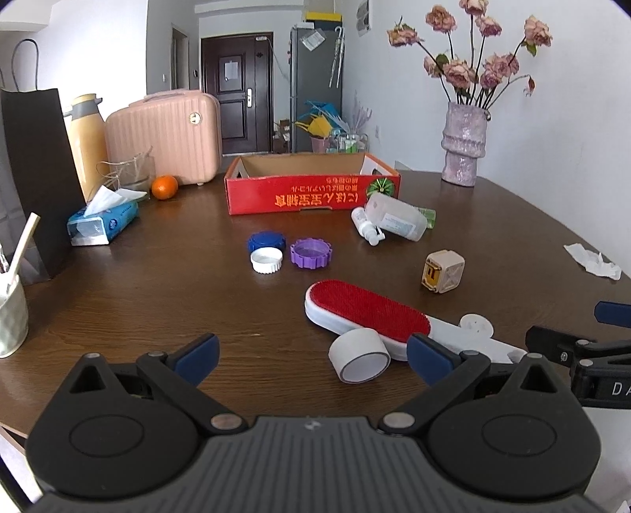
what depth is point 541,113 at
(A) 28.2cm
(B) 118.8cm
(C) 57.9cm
C
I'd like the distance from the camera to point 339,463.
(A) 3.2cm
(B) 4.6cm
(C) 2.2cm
B
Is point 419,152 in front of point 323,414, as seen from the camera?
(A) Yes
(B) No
B
